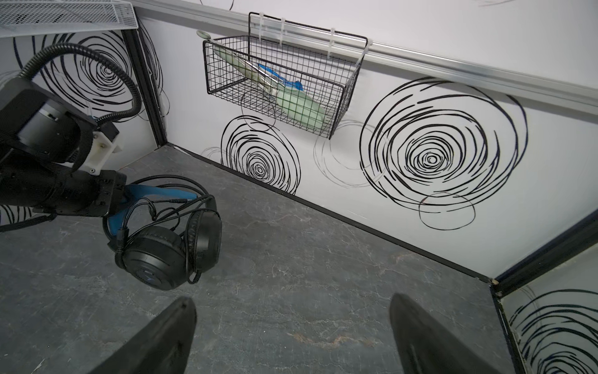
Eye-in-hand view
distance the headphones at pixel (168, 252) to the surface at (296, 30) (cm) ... 45.2
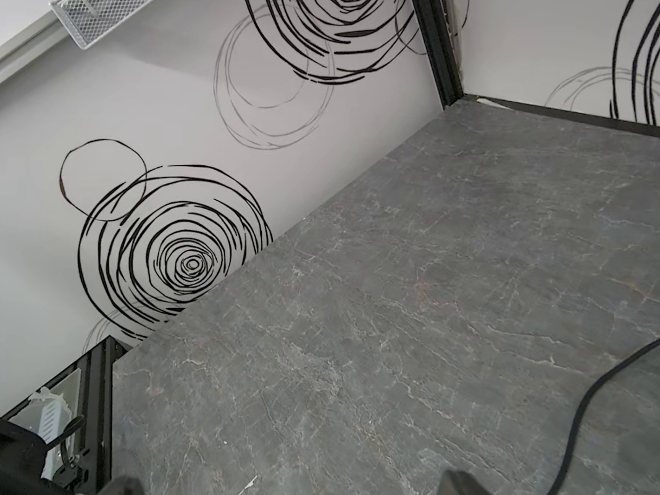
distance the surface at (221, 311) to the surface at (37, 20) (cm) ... 41.6
